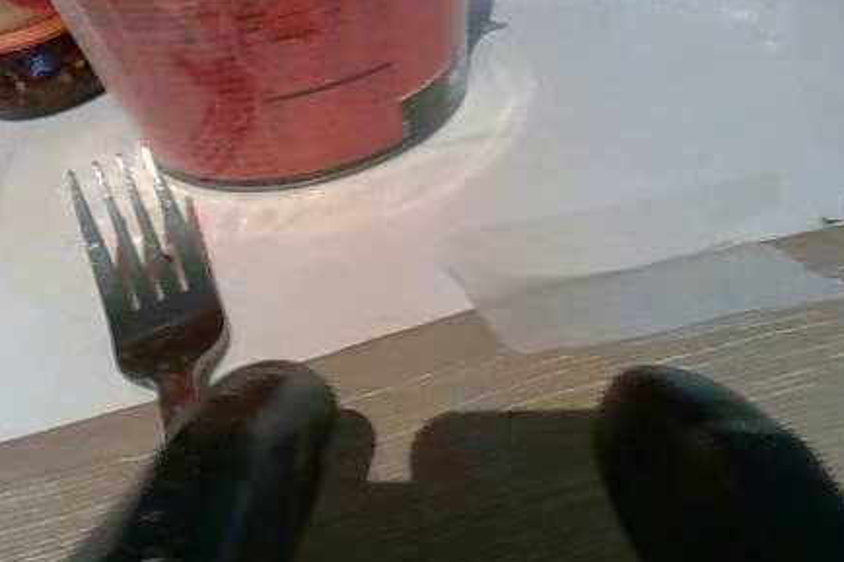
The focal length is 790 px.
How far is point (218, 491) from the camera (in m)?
0.069
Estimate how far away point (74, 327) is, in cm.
18.5
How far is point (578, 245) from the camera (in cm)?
17.6
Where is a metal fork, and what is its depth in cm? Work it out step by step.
Pixel: (162, 304)
Edges: (104, 301), (211, 272)
Span in pixels = √((211 - 104)² + (301 - 272)²) = 111 px
Actual span ≈ 2.6 cm
Depth = focal length × actual span / span in pixels = 790 × 2.6 / 111 = 18.5 cm
